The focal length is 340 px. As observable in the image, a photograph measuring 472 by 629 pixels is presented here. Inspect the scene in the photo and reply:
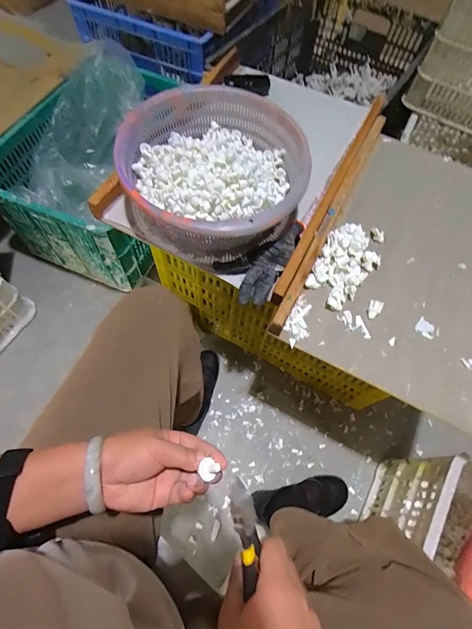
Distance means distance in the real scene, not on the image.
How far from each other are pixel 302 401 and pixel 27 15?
6.626ft

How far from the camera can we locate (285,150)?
65.5 cm

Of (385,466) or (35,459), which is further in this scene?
(385,466)

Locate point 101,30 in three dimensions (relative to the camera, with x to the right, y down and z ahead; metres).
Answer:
(-0.416, -0.878, 1.034)

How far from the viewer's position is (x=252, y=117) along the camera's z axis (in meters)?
0.686

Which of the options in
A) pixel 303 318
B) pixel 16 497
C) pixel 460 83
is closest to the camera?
pixel 16 497

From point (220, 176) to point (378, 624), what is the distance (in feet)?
2.073

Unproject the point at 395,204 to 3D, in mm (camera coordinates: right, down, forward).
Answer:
(331, -228, 697)

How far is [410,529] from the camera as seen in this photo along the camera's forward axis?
0.637 metres

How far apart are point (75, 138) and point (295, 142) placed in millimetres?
774

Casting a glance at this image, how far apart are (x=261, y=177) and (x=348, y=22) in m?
0.963

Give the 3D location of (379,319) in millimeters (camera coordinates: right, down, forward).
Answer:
(251, 9, 590)

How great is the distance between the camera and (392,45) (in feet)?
3.706

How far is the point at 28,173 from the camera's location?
0.939 meters

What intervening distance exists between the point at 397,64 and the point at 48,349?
1472mm

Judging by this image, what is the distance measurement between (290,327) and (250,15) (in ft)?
3.513

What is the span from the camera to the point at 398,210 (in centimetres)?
69.4

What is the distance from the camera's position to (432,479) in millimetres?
639

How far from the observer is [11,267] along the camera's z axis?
1000 mm

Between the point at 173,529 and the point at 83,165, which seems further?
the point at 83,165

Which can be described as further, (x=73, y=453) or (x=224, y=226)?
(x=224, y=226)

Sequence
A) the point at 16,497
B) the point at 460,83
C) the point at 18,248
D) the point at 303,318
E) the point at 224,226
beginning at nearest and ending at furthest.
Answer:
1. the point at 16,497
2. the point at 224,226
3. the point at 303,318
4. the point at 460,83
5. the point at 18,248

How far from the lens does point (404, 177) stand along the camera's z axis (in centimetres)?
73.3
